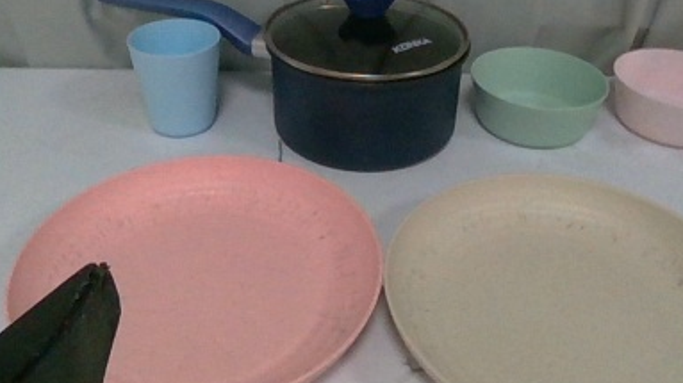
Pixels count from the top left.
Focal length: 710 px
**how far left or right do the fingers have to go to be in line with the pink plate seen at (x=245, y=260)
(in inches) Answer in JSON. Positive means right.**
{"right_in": -2.5}

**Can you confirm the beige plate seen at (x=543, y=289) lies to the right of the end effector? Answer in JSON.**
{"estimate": true}

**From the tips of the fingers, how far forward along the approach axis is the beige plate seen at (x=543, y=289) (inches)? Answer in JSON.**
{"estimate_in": 10.3}

